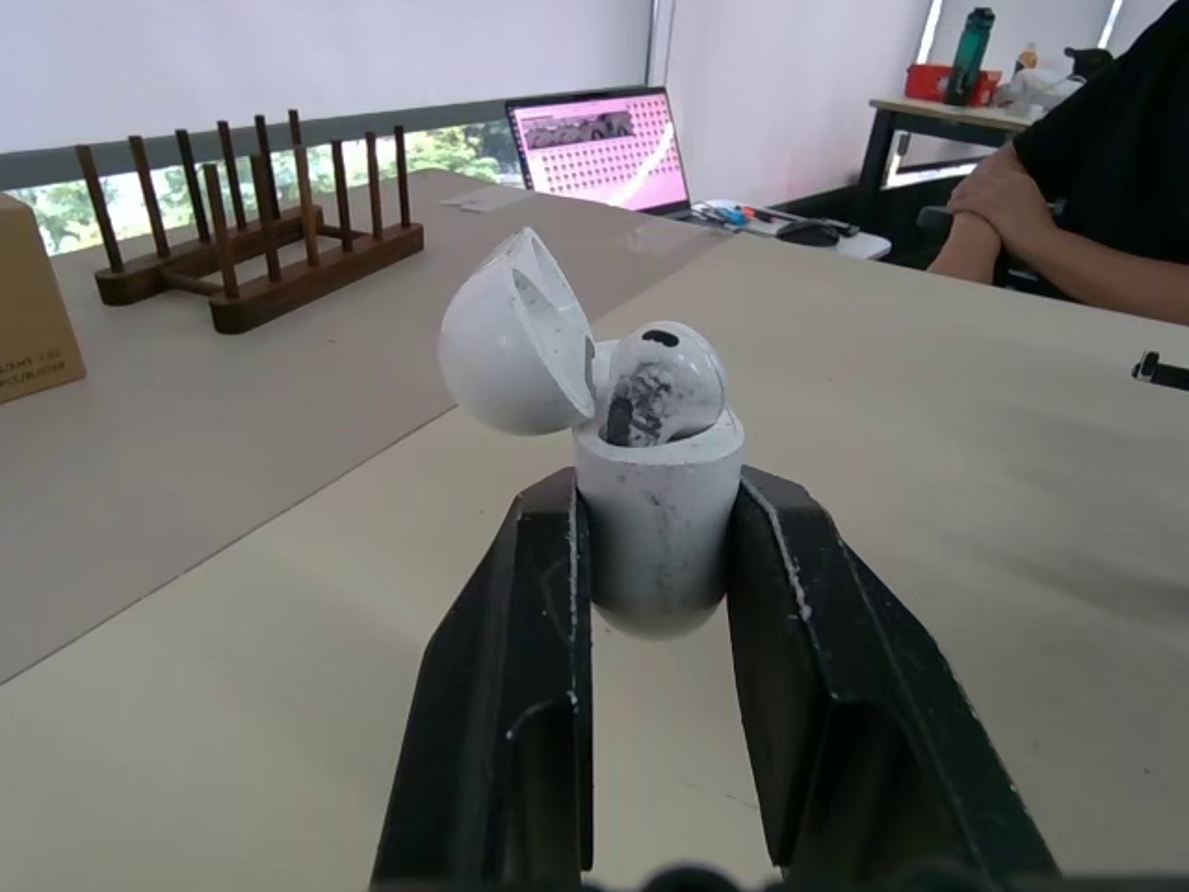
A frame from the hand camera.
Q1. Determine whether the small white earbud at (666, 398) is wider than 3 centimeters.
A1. No

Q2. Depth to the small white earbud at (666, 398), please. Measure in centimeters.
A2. About 8.0 centimeters

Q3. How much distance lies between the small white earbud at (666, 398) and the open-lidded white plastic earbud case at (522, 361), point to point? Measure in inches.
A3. About 0.6 inches

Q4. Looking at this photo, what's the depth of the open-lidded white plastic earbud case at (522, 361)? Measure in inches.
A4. About 2.9 inches

